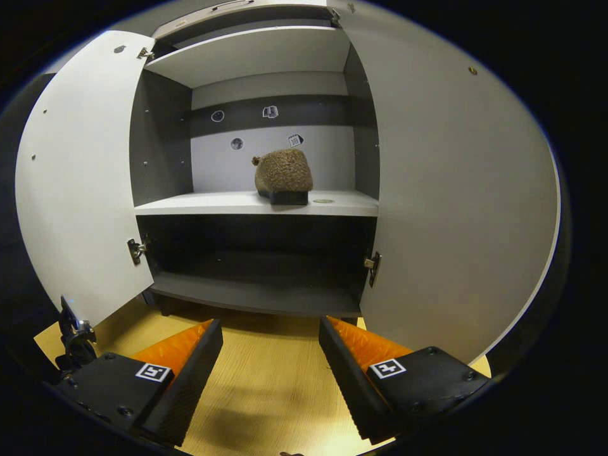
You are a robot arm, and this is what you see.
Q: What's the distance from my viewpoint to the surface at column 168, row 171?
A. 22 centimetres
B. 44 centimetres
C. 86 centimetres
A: B. 44 centimetres
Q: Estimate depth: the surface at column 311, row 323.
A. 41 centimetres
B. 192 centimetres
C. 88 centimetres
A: A. 41 centimetres
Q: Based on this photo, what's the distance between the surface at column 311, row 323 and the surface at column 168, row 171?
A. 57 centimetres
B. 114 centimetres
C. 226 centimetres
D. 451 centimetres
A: A. 57 centimetres
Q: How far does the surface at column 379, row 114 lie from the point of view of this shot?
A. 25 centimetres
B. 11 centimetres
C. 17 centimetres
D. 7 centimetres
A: A. 25 centimetres
